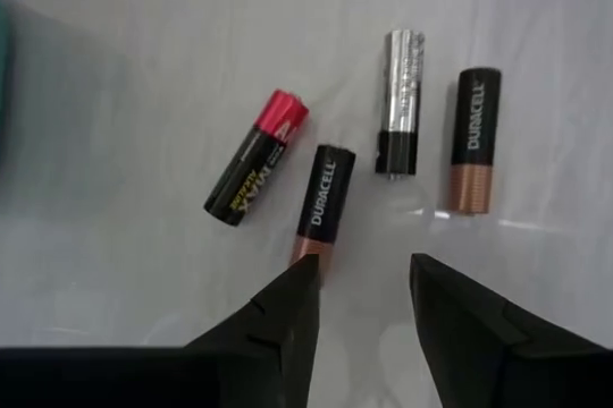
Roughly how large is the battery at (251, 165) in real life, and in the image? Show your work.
Actual size ~ 4.9 cm
Opposite edges: (219, 218), (294, 95)
Size in the image = sqrt((294 - 219)**2 + (218 - 95)**2) = 144 px
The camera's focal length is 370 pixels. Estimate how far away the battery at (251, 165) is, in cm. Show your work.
Distance = focal length * actual size / size in the image = 370 * 4.9 / 144 = 12.6 cm
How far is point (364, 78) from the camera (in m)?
0.135
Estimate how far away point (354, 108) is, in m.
0.135
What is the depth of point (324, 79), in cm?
13.6
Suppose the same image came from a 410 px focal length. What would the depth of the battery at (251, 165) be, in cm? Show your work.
Distance = focal length * actual size / size in the image = 410 * 4.9 / 144 = 14.0 cm
